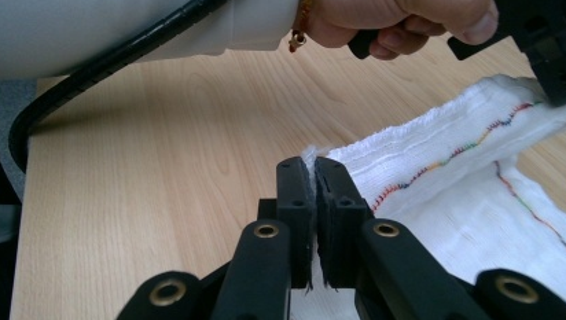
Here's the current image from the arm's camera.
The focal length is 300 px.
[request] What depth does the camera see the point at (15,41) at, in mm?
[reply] 159
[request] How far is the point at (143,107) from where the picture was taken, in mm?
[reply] 251
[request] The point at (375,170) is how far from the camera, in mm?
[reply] 154
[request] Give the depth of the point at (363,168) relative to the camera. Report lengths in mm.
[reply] 154
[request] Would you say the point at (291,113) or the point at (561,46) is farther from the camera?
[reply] point at (291,113)
